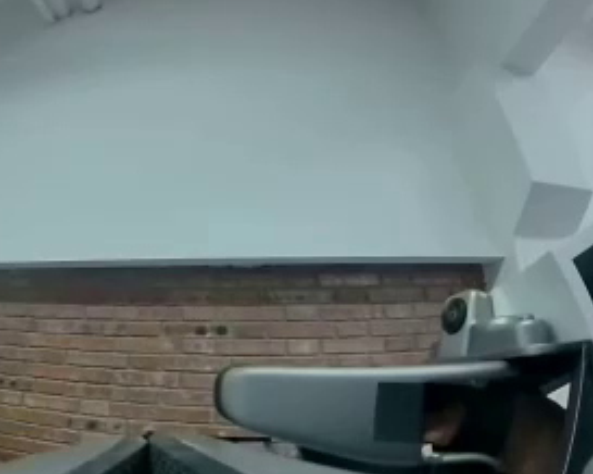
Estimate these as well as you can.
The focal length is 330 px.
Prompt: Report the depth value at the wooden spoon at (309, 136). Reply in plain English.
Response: No wooden spoon in view, so I can't say.

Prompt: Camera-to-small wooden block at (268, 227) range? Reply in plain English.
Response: I can't find the small wooden block in this picture.

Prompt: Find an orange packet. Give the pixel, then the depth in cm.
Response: I can't see the orange packet here.

